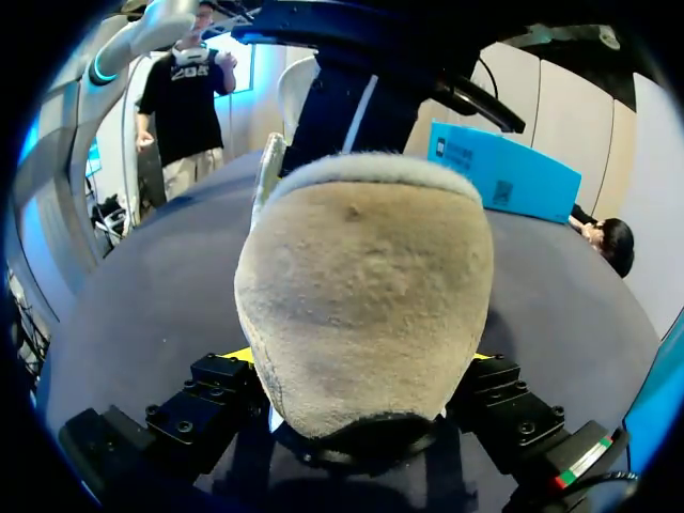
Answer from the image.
> What's the depth of pixel (174, 251) in this frame in mm? Number only.
210
> What's the depth of pixel (235, 120) in this frame in mm? Number only.
1448
> What's the depth of pixel (221, 115) in this frame in mm? Number only.
1362
> What's the depth of pixel (244, 339) in this frame in mm? Number only.
135
> What's the depth of pixel (319, 441) in this frame in mm? Number only.
51
> What's the depth of pixel (260, 302) in this frame in mm? Number only.
53
> Range to pixel (164, 298) in mm? Number only.
152
> Straight-line distance, pixel (164, 298) to pixel (319, 441) in mm? Number only.
198
